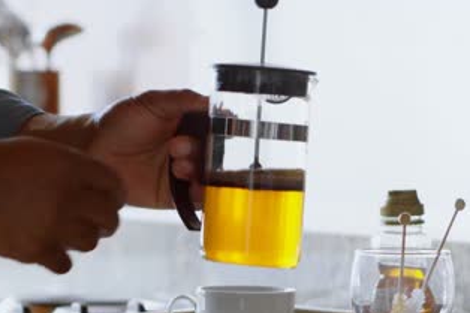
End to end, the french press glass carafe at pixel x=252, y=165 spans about sixteen centimetres.
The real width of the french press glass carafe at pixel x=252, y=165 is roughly eleven centimetres.
